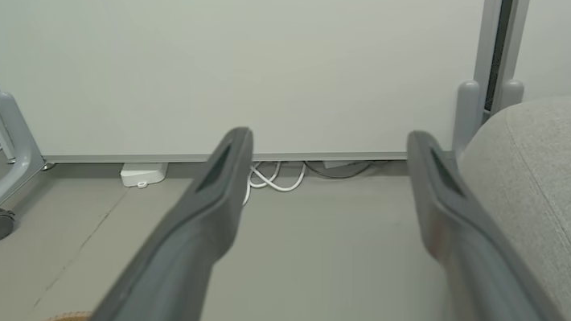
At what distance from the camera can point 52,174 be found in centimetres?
103.0

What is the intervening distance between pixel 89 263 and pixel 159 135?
10.77 inches

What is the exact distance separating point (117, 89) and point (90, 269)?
34.1cm

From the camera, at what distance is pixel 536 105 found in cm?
41.9

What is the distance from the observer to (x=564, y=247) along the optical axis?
26.9 centimetres

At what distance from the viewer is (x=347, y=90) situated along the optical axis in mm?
743

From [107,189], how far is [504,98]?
879 millimetres

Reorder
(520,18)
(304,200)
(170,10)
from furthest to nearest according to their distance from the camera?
(304,200) > (170,10) > (520,18)

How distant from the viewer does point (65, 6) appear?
0.730 metres

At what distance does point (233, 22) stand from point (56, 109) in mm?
445

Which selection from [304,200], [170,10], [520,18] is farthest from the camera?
[304,200]

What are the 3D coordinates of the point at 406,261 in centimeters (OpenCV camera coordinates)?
(21.1, 17.6, 68.6)

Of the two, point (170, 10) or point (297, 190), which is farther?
point (297, 190)

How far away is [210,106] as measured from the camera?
2.664ft

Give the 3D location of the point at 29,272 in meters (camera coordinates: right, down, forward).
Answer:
(-0.462, 0.201, 0.780)

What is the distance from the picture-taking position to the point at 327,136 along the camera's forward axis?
81.0 centimetres

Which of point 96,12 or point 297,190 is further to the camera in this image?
point 297,190

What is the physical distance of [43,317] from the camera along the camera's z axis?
69.5cm

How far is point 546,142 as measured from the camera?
353 mm

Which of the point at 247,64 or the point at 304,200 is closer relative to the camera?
the point at 247,64

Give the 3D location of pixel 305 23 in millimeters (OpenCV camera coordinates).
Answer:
(33, -242, 678)

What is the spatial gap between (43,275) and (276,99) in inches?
20.68

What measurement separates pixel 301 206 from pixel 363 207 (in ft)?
0.425
